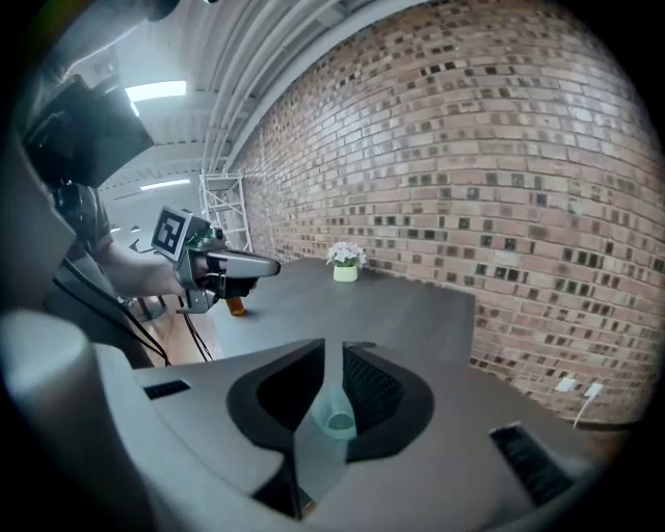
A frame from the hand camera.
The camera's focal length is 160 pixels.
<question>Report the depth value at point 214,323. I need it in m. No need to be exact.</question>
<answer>0.50 metres.</answer>
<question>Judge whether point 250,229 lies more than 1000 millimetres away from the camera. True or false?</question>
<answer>True.</answer>
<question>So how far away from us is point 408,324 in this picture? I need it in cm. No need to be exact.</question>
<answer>45 centimetres.</answer>
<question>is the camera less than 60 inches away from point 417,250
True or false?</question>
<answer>True.</answer>
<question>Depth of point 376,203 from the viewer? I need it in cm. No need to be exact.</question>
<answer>77 centimetres.</answer>
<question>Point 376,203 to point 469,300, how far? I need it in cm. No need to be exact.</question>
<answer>62 centimetres.</answer>
